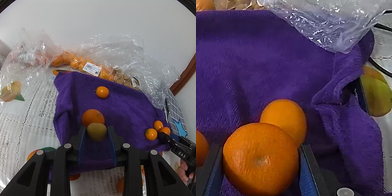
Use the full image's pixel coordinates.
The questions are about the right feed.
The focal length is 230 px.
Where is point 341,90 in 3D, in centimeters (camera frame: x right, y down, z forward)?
(3.3, -0.5, 15.4)

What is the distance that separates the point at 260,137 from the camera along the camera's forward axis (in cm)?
10.7

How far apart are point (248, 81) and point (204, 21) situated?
0.099 metres

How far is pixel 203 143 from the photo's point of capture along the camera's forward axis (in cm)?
13.2

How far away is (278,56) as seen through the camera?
22.5cm

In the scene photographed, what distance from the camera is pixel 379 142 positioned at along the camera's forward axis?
128 millimetres

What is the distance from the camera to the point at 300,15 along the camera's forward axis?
21.7 centimetres

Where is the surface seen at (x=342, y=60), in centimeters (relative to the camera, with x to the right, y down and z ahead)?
(3.9, -2.9, 17.5)

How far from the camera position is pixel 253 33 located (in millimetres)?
233

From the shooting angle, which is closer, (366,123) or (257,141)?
(257,141)

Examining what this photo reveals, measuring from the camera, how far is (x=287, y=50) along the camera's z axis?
0.738ft

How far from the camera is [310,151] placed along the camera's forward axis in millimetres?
108

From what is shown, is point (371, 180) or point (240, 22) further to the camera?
point (240, 22)

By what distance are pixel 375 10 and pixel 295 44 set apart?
8.5 cm

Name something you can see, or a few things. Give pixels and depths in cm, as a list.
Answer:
- big round orange mandarin (260, 159): 10.1 cm

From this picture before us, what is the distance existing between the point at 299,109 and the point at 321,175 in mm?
65

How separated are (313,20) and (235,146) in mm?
152

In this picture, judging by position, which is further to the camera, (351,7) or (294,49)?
(294,49)
